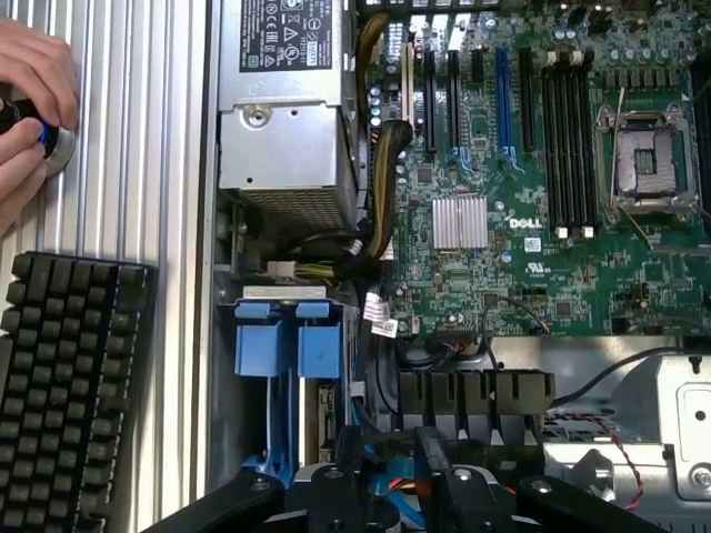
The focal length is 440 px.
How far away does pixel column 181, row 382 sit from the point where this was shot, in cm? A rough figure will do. 39 cm
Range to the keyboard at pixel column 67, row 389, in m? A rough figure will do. 0.36 m
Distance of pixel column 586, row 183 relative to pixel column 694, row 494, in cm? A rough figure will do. 23 cm
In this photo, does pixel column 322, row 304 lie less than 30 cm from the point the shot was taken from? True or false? True
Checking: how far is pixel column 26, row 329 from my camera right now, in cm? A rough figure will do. 37 cm
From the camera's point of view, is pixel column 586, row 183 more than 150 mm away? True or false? True
